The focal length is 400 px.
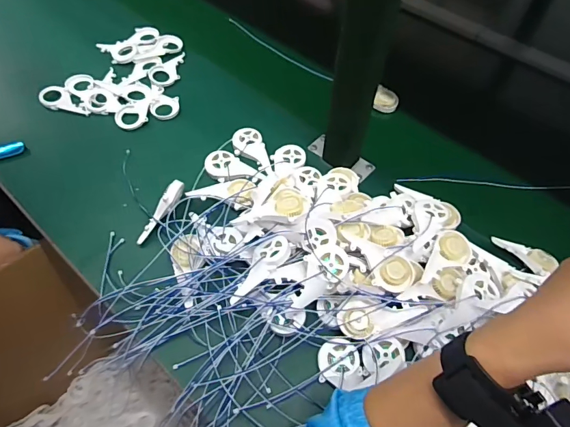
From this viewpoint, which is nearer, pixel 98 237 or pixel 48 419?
pixel 98 237

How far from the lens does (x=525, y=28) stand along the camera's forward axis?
116.9 centimetres

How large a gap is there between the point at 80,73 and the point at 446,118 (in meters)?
1.076

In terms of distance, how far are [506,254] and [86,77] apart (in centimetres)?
70.3

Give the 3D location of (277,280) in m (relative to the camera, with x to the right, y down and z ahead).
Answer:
(-0.009, 0.076, 0.456)

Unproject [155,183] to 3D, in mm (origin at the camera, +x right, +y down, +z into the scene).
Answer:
(-186, -43, 577)

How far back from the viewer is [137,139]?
0.621 meters

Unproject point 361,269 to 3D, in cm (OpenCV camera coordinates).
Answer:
(8.9, 6.6, 46.6)

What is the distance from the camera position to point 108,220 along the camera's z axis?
0.535 metres

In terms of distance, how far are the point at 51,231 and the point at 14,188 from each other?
0.340 ft

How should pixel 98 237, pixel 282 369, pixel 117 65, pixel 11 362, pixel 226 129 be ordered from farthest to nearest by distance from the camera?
pixel 11 362 > pixel 117 65 > pixel 226 129 > pixel 98 237 > pixel 282 369

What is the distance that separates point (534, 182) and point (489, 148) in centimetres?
16.2

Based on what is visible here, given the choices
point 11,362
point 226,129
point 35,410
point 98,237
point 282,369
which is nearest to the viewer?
point 282,369

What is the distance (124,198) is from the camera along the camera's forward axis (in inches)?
21.86

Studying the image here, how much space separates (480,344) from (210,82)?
0.597m

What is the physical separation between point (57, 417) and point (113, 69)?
76.1cm

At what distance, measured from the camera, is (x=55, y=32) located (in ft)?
2.536

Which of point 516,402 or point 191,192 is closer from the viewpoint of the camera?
point 516,402

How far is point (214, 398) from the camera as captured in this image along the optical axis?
0.419 m

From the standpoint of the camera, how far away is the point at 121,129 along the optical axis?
629 mm

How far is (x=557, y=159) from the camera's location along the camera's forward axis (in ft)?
3.588

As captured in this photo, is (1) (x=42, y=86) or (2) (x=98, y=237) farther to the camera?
(1) (x=42, y=86)

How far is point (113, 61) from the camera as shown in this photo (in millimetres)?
720
